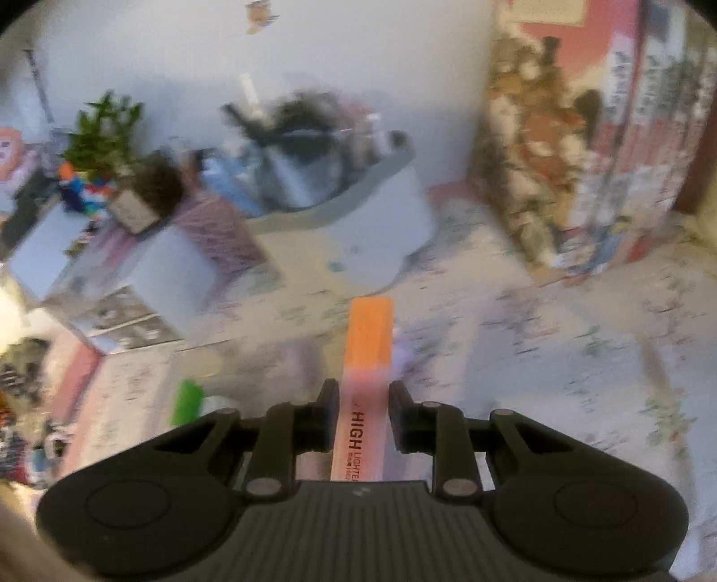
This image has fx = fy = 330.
range offset the surface at x=452, y=66 behind the highlighter at x=365, y=354 = 91 mm
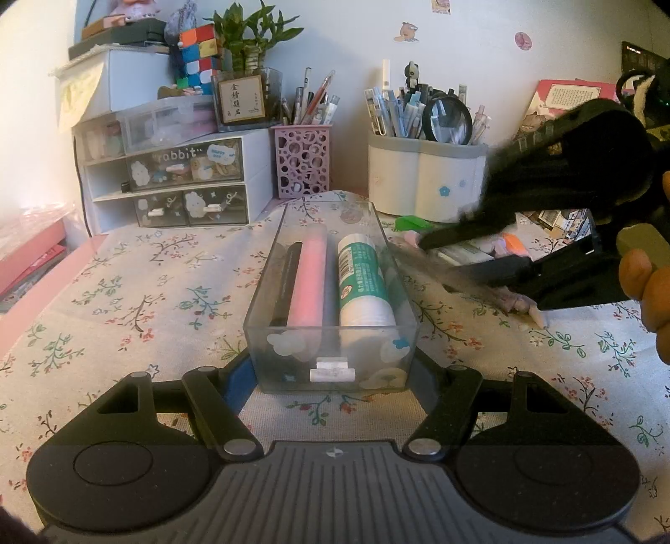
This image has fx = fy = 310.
range offset the surface at x=165, y=276 behind the surface at x=570, y=260 = 90 mm
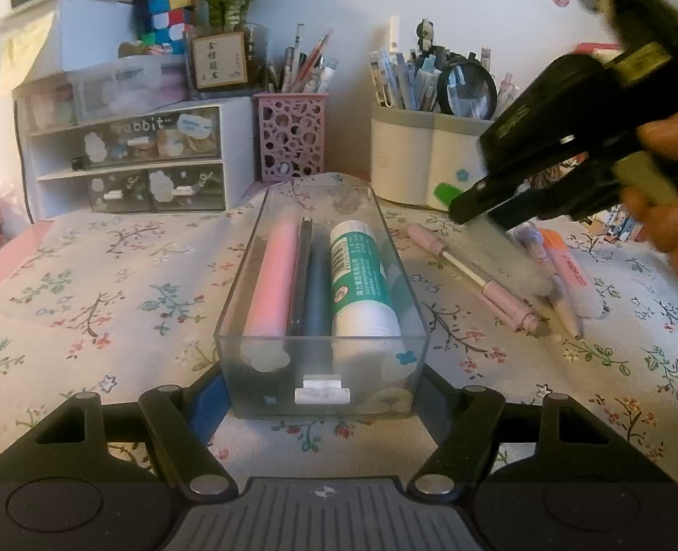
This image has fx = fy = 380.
range offset the bench at x=86, y=297 behind the surface at x=225, y=421 = 63 mm
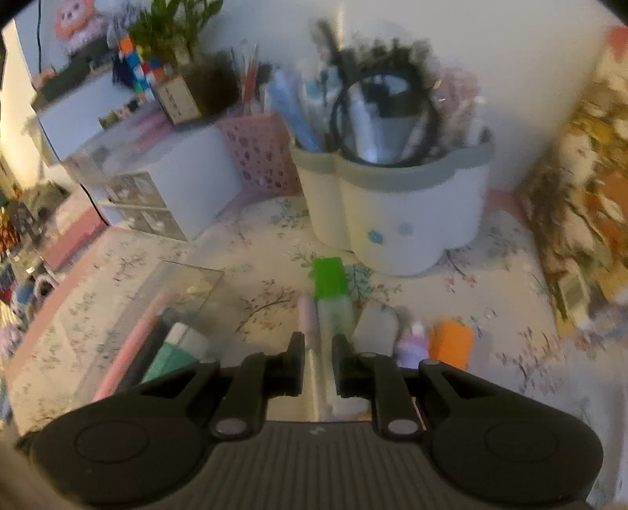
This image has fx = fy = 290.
range offset the green marker at x=330, y=275 behind the grey eraser at x=374, y=326 = 40 mm
